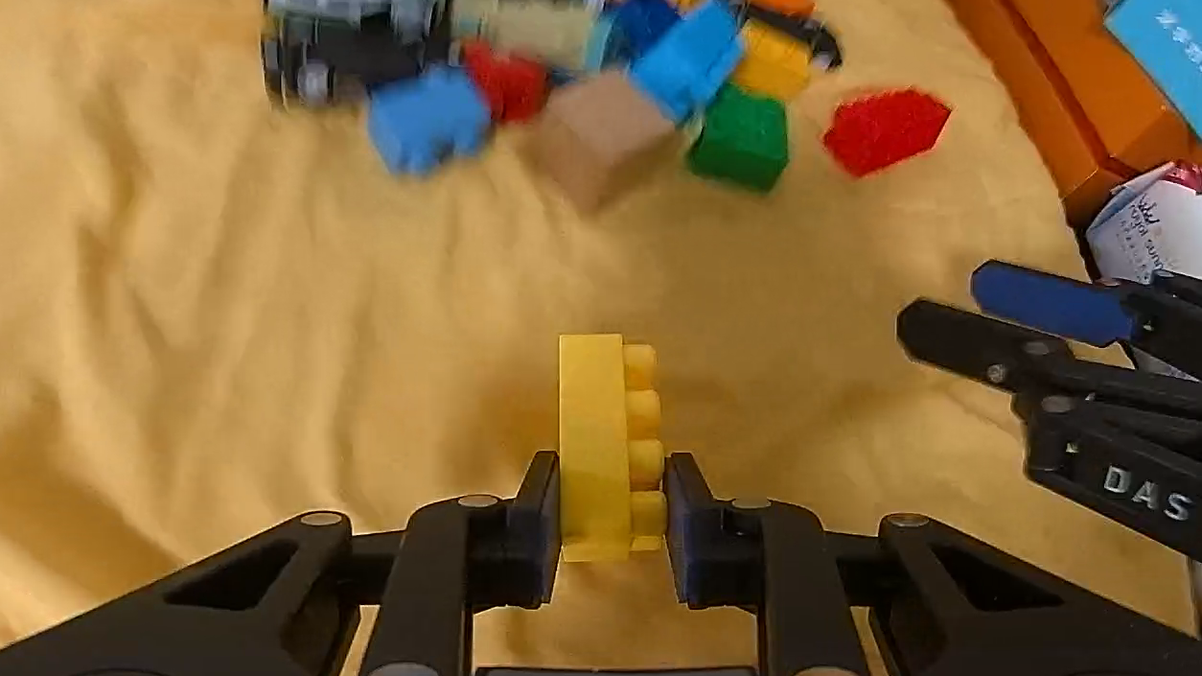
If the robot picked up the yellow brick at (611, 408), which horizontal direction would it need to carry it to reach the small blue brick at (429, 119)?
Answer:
left
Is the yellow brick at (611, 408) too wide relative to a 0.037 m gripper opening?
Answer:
No
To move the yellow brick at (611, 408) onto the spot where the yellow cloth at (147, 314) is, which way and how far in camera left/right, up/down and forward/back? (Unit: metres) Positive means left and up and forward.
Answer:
+0.116, +0.019, +0.005
